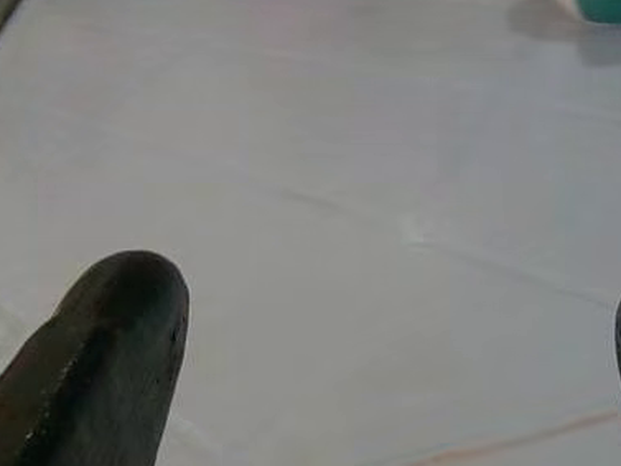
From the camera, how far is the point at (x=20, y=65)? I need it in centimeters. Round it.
around 48 centimeters

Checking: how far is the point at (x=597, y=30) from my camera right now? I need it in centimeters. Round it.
around 35 centimeters

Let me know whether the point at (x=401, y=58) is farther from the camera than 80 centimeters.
nope

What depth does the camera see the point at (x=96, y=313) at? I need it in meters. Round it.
around 0.08 meters

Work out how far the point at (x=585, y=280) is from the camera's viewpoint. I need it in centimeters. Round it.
around 20 centimeters

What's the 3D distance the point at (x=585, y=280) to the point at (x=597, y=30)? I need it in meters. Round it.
around 0.20 meters

